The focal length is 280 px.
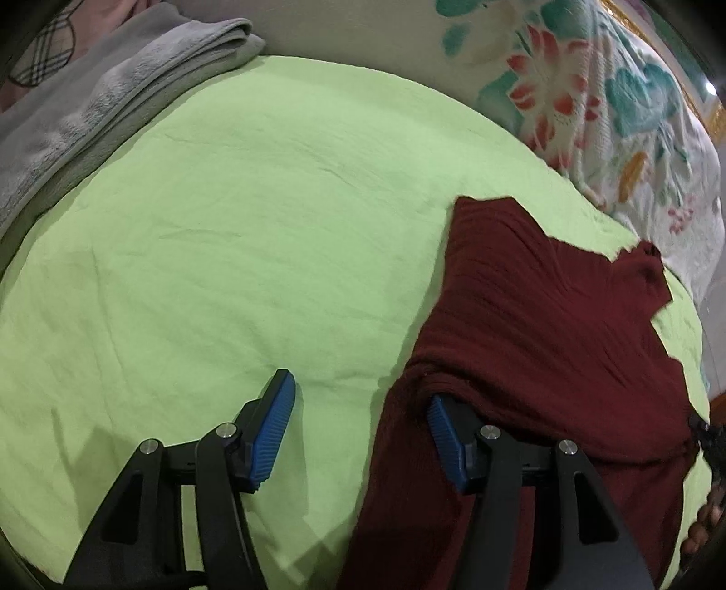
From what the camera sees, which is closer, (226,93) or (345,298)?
(345,298)

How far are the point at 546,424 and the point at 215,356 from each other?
15.6 cm

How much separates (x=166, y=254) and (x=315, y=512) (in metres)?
0.147

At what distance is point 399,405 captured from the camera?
11.2 cm

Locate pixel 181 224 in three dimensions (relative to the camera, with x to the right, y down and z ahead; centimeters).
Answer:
(-10.5, -4.8, 13.8)

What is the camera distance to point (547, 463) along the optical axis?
0.061 meters

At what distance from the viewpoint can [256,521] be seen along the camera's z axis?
83 mm

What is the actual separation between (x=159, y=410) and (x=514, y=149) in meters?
0.413

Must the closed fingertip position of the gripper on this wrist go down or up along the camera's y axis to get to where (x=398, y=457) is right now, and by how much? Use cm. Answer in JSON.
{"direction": "down", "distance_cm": 2.8}

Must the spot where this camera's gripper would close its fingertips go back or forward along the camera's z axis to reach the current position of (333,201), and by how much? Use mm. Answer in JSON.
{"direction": "forward", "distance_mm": 41}

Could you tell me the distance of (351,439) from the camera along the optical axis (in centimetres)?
11.1

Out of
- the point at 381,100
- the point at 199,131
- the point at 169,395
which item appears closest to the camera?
the point at 169,395

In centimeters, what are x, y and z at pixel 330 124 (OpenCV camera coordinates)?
(-2.4, -15.5, 20.4)

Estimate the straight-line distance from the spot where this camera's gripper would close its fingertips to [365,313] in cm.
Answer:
3.4

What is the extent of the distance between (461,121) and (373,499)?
355mm

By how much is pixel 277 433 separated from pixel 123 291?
0.112 metres

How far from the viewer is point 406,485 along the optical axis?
98 millimetres

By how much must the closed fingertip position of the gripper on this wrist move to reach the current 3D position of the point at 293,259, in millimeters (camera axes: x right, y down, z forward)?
(-34, -60, 16)

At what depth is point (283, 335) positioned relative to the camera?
12.6 centimetres

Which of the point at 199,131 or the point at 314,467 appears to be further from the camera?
the point at 199,131

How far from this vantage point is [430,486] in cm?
9.7

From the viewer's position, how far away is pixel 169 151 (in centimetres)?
16.2

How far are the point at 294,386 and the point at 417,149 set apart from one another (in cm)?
21.4

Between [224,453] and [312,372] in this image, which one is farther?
[312,372]

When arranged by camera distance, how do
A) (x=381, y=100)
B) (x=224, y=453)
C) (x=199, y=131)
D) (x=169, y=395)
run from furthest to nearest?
(x=381, y=100) > (x=199, y=131) > (x=169, y=395) > (x=224, y=453)

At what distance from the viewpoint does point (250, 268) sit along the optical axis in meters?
0.137

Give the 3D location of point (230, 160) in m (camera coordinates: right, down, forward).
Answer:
(-0.092, -0.105, 0.169)
